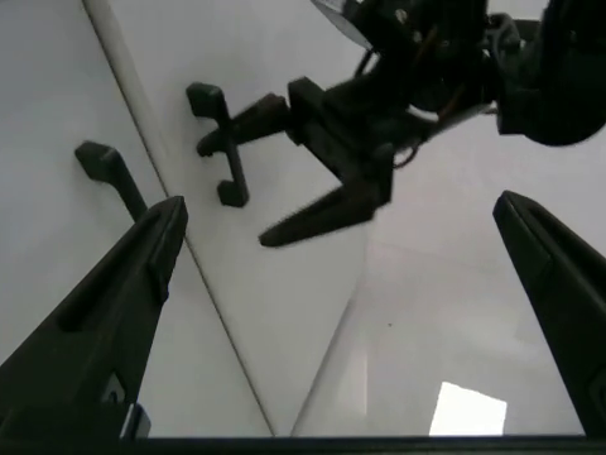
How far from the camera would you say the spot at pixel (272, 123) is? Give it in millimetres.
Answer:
323 millimetres
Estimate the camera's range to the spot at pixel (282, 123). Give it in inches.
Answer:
12.9 inches
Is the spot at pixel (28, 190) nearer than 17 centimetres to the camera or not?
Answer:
No
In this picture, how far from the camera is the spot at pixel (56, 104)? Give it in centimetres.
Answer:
23.2 centimetres
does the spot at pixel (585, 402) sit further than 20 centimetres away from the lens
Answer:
No
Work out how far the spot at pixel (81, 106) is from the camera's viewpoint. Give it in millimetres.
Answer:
247 millimetres
